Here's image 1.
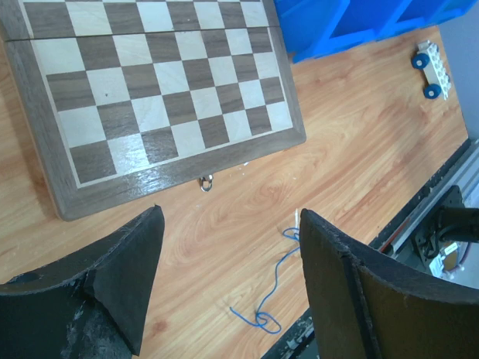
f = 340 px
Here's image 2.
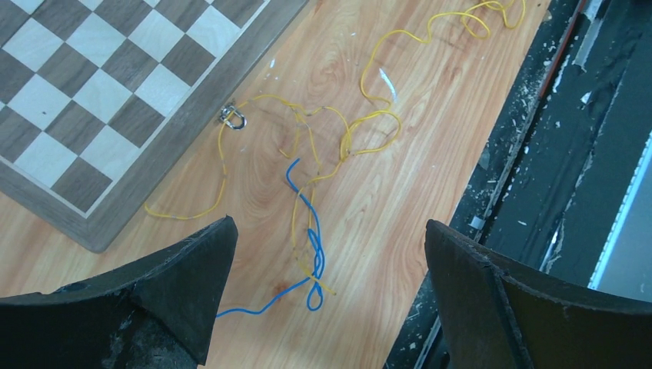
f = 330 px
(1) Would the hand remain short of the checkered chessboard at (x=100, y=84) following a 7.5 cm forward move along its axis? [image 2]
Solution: yes
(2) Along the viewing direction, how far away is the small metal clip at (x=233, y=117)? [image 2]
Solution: 28.5 cm
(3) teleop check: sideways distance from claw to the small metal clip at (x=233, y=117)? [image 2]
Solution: 8.4 cm to the left
